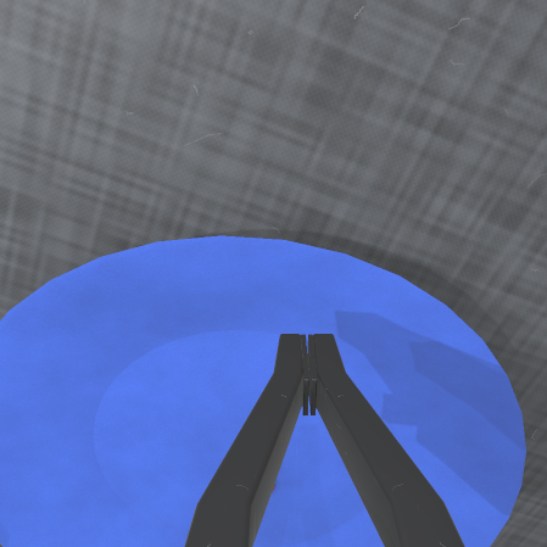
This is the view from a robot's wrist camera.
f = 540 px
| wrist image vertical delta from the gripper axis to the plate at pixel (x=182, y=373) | Down: 0.045 m |
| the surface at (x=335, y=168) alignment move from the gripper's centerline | Right: 0.012 m and up: 0.048 m |
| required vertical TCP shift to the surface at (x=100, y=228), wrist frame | Up: 0.024 m |
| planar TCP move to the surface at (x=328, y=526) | Right: 0.016 m and down: 0.149 m |
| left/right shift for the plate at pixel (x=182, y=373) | Left: 0.053 m |
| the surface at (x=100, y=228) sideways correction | Left: 0.079 m |
